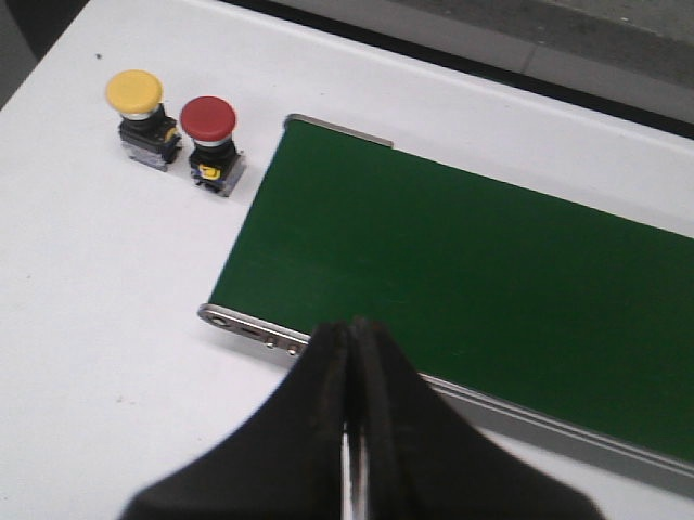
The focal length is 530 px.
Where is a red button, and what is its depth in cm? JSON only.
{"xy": [208, 118], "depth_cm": 36.5}
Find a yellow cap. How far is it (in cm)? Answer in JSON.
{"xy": [133, 91], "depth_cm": 36.8}
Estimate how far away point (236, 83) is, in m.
0.48
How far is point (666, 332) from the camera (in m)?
0.33
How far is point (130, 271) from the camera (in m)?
0.39
